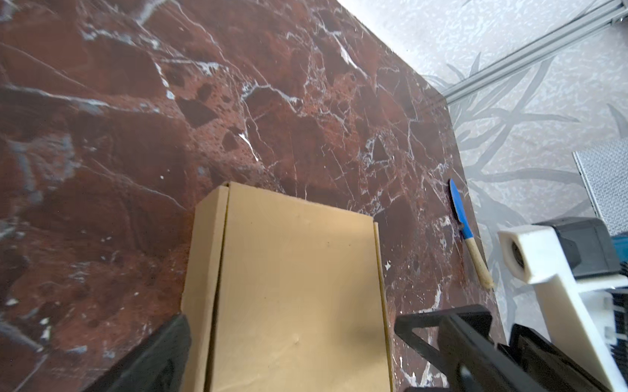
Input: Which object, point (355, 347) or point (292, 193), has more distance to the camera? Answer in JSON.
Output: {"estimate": "point (292, 193)"}
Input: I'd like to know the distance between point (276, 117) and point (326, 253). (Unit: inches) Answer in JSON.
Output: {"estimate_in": 5.6}
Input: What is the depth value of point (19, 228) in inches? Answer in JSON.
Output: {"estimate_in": 5.0}
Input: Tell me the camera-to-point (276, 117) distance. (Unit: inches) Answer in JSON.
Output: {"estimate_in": 10.2}
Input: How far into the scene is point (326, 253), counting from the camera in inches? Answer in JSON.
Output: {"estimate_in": 7.6}
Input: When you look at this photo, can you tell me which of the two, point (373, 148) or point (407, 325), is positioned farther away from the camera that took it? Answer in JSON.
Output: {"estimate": "point (373, 148)"}
